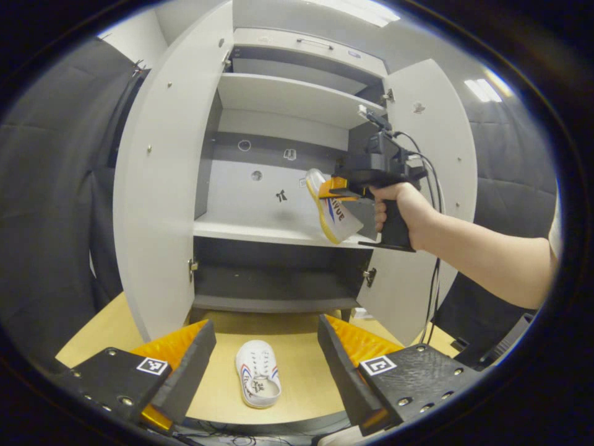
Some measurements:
How far back from the lens is the point at (284, 101)? I need it in inches. Tell me briefly.
Answer: It's about 19.1 inches away.
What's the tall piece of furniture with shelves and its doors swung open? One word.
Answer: Cabinet
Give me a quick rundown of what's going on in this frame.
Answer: A person's hand is operating a handheld gripper that holds a white shoe in front of an open cabinet. A second white shoe rests on the wooden surface below, between the two jaws of the near gripper. Dark fabric hangs on both sides of the scene.
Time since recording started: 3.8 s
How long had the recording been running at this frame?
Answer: 3.8 s
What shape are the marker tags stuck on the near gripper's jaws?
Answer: Square
